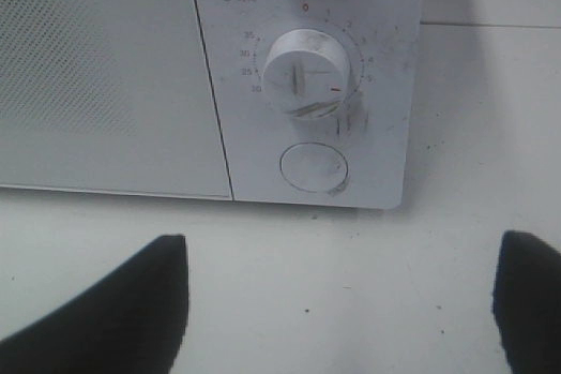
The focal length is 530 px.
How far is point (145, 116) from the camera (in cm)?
27.1
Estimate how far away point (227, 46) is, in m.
0.238
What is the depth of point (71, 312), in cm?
8.3
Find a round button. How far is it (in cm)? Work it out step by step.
Position in the image: (315, 168)
Endpoints: (281, 168), (347, 168)
Size in pixels = 347 - 281 = 66 px
Actual size ≈ 3.5 cm
Depth = focal length · actual size / size in pixels = 530 · 3.5 / 66 = 28.1 cm
